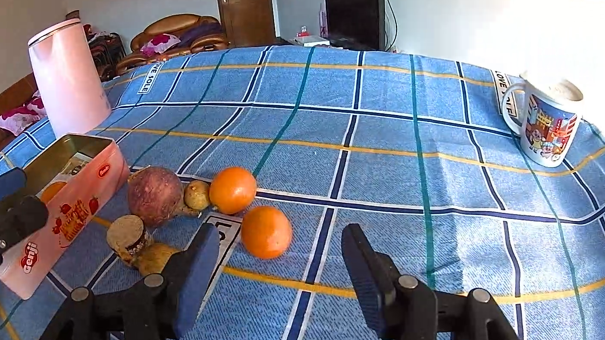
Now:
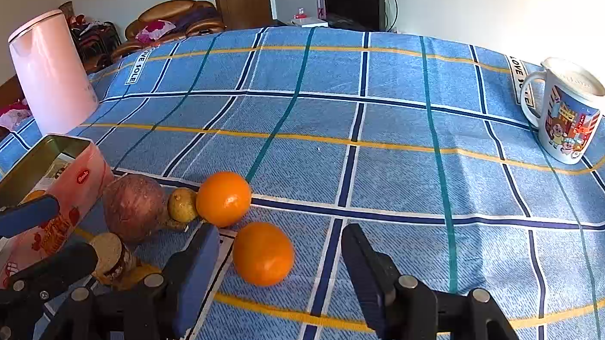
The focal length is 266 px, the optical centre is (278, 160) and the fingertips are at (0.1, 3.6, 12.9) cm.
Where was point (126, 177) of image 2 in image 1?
[150, 168]
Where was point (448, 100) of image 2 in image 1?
[433, 111]
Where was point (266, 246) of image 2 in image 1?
[268, 228]
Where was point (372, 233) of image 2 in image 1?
[358, 219]
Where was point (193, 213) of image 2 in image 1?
[206, 201]
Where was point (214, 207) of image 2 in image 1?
[225, 195]
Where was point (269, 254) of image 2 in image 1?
[270, 235]
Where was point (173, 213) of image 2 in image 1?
[189, 201]
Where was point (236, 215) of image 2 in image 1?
[244, 202]
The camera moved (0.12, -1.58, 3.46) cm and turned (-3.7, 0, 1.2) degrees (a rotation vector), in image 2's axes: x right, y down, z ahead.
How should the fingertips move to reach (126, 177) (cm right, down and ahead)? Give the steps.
Same point in image 1: (150, 168)
Lens distortion: too large to triangulate
Depth: about 15.9 cm
Right of the camera: about -10.3 cm
Down from the camera: about 1.2 cm
Offset = (right, down, depth) - fingertips = (-10.3, 1.2, 15.9) - (0.1, 3.6, 12.9) = (-10.4, -2.4, 3.0) cm
Between the fingers? no
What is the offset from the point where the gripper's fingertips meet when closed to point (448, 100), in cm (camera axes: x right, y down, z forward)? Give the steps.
Same point in image 1: (433, 111)
Lens distortion: too large to triangulate
Depth: about 25.8 cm
Right of the camera: about 19.8 cm
Down from the camera: about -7.0 cm
Offset = (right, down, depth) - fingertips = (19.8, -7.0, 25.8) - (0.1, 3.6, 12.9) = (19.7, -10.6, 12.9) cm
Between the fingers? no
